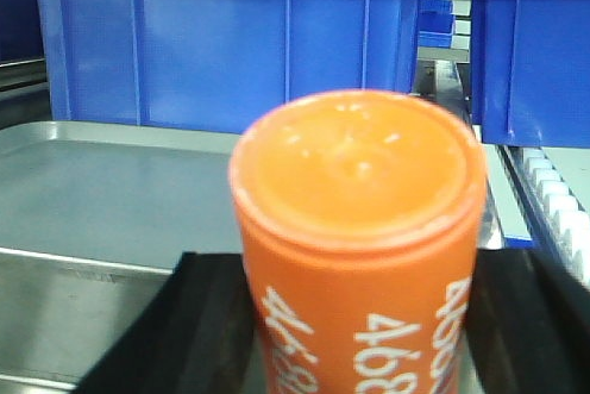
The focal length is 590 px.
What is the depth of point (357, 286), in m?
0.082
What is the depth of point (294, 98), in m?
0.516
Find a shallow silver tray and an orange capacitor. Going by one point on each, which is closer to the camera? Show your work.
Shallow silver tray: pixel (92, 185), depth: about 42.7 cm
Orange capacitor: pixel (357, 185), depth: about 9.1 cm
Comparison: 9.1 < 42.7
Answer: orange capacitor
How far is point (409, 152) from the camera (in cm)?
9.8
